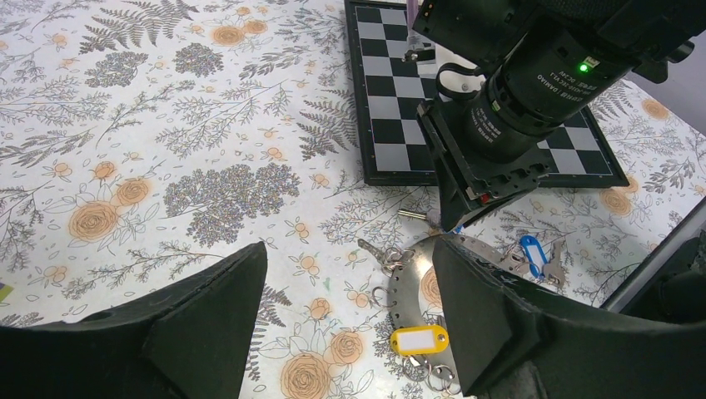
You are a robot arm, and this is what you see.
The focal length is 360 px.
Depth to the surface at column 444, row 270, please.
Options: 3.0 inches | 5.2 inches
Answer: 5.2 inches
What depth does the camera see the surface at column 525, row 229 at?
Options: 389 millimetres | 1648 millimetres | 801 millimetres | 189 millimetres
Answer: 389 millimetres
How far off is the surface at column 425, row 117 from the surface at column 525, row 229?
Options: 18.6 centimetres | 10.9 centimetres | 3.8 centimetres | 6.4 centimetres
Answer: 18.6 centimetres
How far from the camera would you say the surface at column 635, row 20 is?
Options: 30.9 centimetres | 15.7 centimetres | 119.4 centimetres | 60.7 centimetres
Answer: 15.7 centimetres
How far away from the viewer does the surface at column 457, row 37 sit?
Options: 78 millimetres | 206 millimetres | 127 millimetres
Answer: 206 millimetres
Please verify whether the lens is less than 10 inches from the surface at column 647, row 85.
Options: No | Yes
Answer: No
